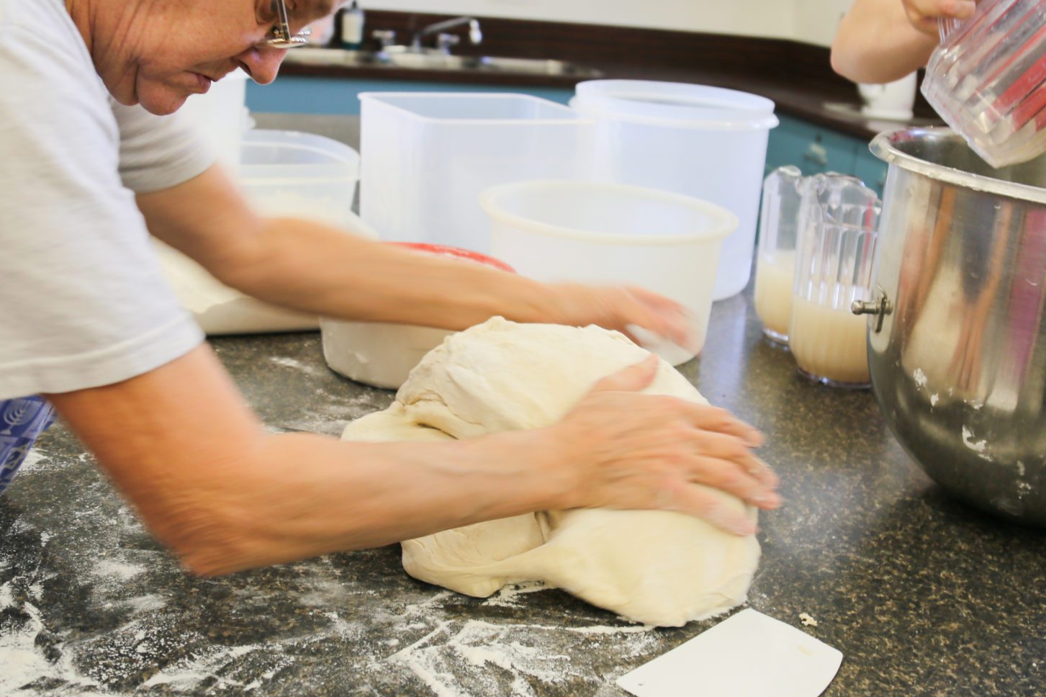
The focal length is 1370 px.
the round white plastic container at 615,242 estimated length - 25 centimetres
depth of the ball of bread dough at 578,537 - 96 centimetres
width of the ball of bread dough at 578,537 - 28 centimetres
